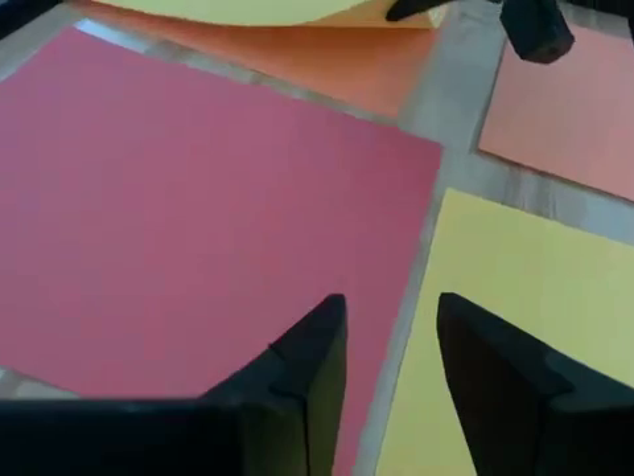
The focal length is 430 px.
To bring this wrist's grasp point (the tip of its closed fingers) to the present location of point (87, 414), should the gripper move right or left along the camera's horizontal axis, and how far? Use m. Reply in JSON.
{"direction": "left", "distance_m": 0.039}

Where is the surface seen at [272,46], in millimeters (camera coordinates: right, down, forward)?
(-36, -159, 362)

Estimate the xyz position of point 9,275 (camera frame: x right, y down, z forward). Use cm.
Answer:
(-15.8, 2.0, 23.6)

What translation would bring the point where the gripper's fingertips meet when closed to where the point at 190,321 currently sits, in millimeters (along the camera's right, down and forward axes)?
(-84, 22, 115)

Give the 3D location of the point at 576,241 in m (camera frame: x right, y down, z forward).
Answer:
(0.165, 0.002, 0.256)

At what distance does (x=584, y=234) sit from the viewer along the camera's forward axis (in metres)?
0.259

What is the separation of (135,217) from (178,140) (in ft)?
0.216

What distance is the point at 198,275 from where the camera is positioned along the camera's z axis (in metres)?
0.238

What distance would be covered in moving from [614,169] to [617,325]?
0.132 m

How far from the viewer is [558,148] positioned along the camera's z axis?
30.5 centimetres

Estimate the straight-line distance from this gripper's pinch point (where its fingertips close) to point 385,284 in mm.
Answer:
130

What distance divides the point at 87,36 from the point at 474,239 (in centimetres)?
34.0

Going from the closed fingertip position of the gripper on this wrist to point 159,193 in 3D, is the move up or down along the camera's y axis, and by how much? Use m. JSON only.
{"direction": "up", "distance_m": 0.047}

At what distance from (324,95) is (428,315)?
0.623 ft

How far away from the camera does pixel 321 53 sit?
14.20 inches

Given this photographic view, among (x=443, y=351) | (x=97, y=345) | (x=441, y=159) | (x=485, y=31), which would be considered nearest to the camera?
(x=443, y=351)

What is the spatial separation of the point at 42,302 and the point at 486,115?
0.314 metres

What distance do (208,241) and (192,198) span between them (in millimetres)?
34

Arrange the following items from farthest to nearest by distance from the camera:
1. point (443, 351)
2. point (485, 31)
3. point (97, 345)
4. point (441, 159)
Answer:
point (485, 31) > point (441, 159) > point (97, 345) > point (443, 351)

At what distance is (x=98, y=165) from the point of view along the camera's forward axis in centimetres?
28.1

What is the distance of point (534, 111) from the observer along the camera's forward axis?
1.077ft

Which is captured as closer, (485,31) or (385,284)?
(385,284)

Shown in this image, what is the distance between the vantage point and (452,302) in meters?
0.096

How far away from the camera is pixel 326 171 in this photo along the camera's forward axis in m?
0.284

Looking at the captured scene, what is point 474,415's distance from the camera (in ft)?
0.261

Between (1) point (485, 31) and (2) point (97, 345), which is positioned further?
(1) point (485, 31)
